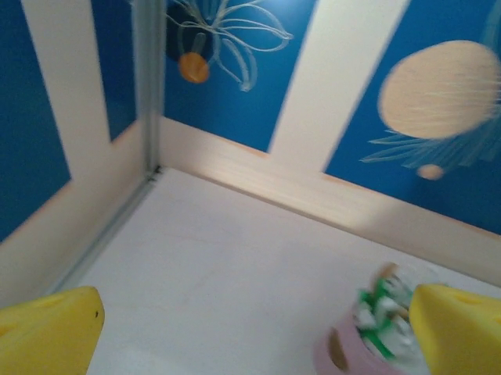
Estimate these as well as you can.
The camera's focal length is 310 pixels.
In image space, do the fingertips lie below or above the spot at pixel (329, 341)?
above
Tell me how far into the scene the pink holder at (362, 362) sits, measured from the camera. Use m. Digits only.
0.397
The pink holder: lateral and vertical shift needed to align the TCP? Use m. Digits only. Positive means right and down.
(0.143, 0.307)
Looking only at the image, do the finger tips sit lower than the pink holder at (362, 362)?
no
